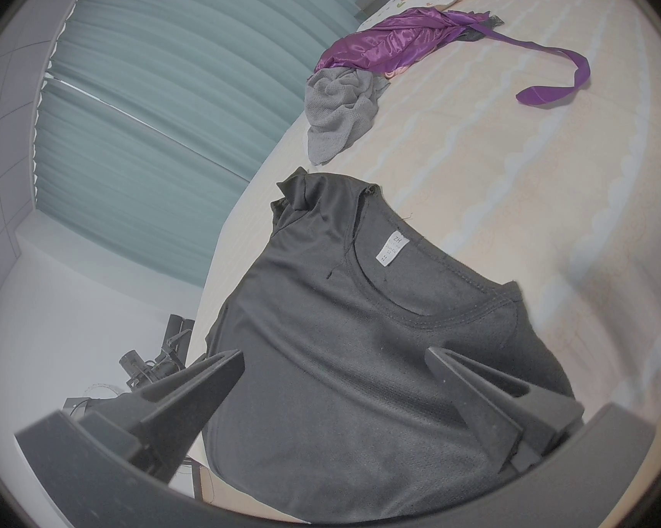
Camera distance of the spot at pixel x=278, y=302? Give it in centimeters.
About 28.0 cm
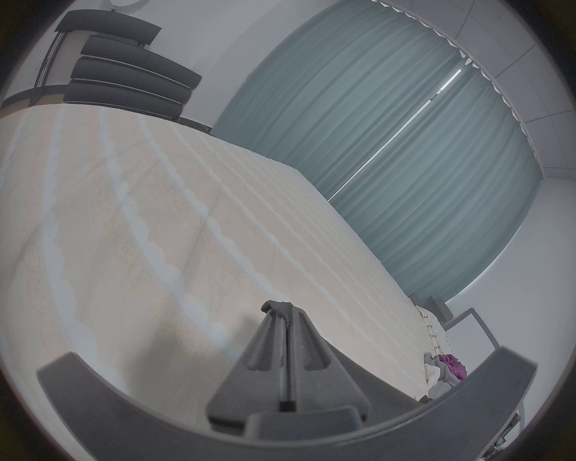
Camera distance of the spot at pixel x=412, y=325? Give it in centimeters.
About 54.3 cm
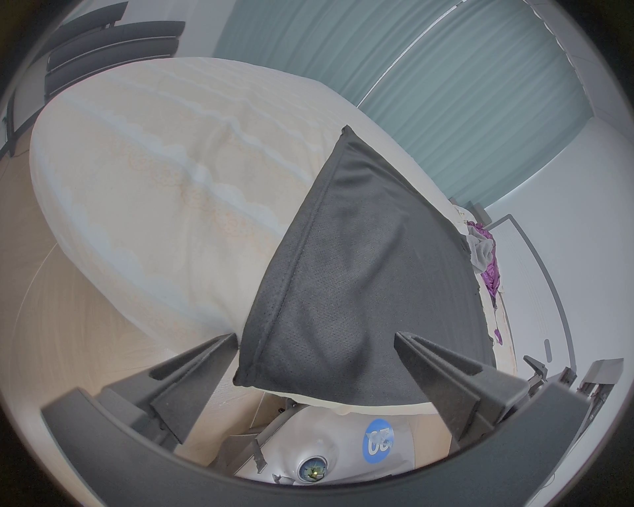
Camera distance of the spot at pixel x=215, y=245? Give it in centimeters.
About 9.0 cm
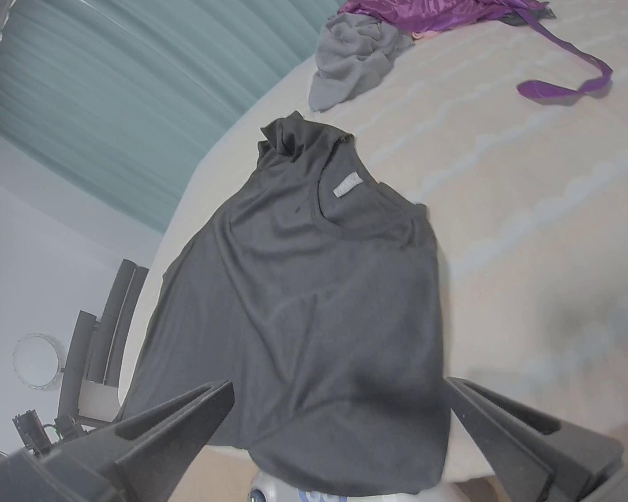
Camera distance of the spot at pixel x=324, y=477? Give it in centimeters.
About 11.1 cm
